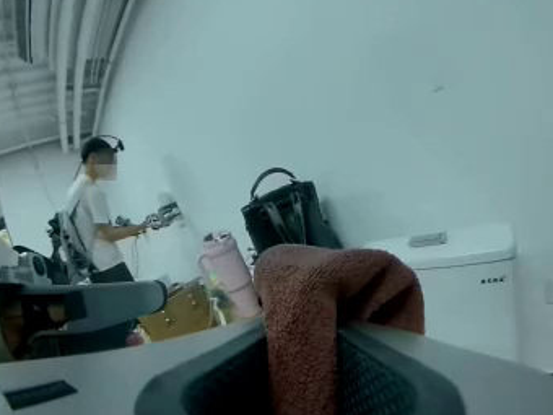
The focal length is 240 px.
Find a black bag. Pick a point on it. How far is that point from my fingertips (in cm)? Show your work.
Where the fingertips would meet: at (291, 307), depth ~ 10.7 cm
Black bag: at (287, 214), depth ~ 69.7 cm
Forward = object depth - fingertip depth = 69.7 - 10.7 = 59.0 cm
Right of the fingertips ~ -4.9 cm
Down from the fingertips ~ 0.9 cm
Straight-line distance = sqrt(forward**2 + right**2 + down**2) = sqrt(59.0**2 + (-4.9)**2 + 0.9**2) = 59.2 cm
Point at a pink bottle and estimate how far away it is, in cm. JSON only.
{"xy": [222, 257], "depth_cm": 63.8}
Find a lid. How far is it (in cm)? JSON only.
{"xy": [487, 243], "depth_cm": 40.9}
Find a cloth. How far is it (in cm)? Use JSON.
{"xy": [313, 290], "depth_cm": 9.6}
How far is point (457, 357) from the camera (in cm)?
6.2
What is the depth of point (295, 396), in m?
0.083
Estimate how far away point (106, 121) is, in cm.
226.0
